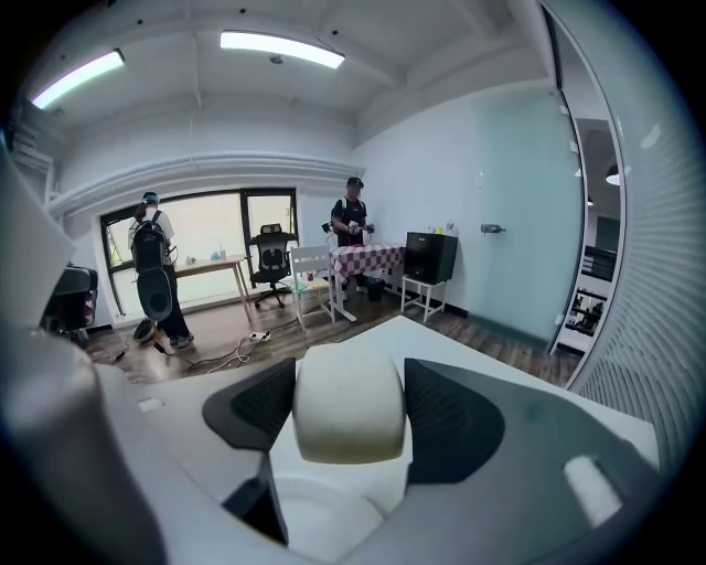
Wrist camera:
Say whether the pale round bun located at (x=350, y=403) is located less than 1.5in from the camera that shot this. no
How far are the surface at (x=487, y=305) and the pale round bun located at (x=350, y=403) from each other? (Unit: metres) Estimated: 1.981m.
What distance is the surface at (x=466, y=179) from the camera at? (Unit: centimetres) Roughly 135.3cm.
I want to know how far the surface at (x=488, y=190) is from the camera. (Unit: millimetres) Somewhere near 1208mm.
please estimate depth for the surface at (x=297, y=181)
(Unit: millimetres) Estimated at 2541mm.
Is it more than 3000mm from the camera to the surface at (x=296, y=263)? no
